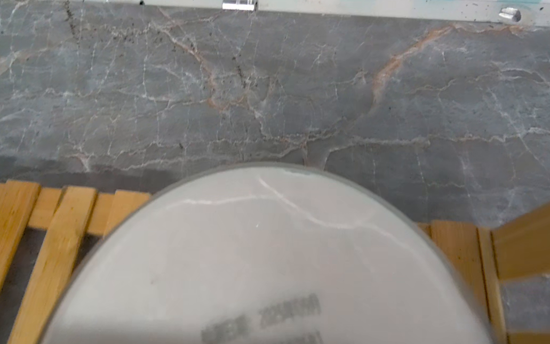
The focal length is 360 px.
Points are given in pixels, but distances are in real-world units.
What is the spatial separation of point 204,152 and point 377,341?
0.164m

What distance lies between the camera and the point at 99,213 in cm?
18.6

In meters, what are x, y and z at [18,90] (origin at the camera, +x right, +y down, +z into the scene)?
(-0.178, -0.053, 0.237)

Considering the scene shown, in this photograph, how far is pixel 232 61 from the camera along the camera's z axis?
239 mm

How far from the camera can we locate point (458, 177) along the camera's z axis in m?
0.205

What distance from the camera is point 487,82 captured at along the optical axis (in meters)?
0.226

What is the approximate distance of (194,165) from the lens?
0.213m

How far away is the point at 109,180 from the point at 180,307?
0.163 m

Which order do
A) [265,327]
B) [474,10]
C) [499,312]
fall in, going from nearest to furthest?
[265,327] < [499,312] < [474,10]

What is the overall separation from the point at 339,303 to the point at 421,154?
161 mm

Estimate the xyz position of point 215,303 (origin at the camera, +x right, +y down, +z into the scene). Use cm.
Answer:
(-1.2, 2.3, 7.2)

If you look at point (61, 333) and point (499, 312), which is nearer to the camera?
point (61, 333)

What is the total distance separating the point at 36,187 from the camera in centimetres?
19.0

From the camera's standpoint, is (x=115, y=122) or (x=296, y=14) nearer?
(x=115, y=122)

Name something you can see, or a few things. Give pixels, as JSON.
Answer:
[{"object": "jar", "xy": [255, 291]}]

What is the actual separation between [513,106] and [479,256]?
0.102m

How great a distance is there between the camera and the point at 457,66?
0.756 feet

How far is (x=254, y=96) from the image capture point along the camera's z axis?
0.749 ft
